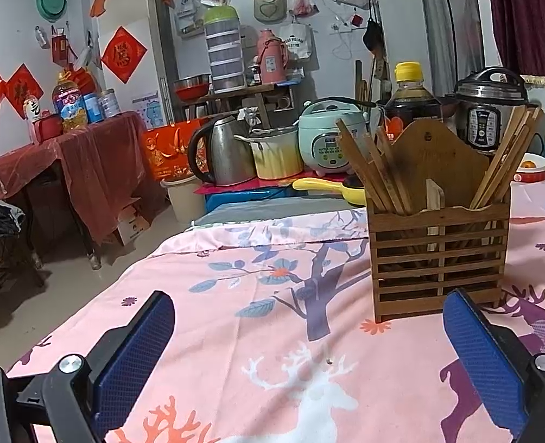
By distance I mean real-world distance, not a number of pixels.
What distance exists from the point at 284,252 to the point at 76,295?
1.474m

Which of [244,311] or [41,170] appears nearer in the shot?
[244,311]

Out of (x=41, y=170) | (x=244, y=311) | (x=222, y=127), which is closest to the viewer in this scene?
(x=244, y=311)

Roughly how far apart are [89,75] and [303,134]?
2.439 metres

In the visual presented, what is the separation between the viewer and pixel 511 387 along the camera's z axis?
0.059 meters

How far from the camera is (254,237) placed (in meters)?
0.601

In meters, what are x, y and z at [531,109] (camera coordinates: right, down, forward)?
(0.224, -0.095, 0.215)

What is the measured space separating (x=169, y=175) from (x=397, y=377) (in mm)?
2004

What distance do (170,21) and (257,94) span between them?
1.109 meters

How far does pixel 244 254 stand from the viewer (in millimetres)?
547

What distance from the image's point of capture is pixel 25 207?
1.706 meters

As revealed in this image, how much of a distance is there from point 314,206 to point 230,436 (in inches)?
23.43

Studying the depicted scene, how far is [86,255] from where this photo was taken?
6.314 ft

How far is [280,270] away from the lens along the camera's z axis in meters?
0.473

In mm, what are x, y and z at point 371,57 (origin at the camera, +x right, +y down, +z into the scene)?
(692, -1180, 2126)

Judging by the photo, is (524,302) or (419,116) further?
(419,116)

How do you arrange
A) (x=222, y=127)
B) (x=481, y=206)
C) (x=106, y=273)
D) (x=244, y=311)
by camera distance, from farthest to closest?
(x=106, y=273) > (x=222, y=127) > (x=244, y=311) > (x=481, y=206)

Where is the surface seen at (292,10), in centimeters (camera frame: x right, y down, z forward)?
(10.8, -153.2, 207.9)

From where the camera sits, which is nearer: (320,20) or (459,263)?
(459,263)

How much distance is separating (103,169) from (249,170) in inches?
42.21

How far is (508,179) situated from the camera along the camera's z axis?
0.247 m

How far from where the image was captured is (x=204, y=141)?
1073 millimetres

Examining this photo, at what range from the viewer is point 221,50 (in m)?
1.977
